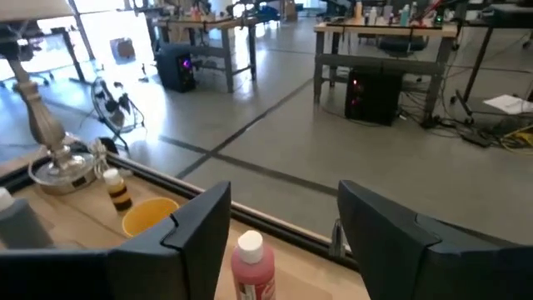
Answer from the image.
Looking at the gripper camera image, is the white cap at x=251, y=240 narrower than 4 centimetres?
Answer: yes
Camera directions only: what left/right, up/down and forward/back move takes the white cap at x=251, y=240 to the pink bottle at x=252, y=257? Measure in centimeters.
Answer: right: 0.2 centimetres; down: 1.7 centimetres; back: 0.5 centimetres
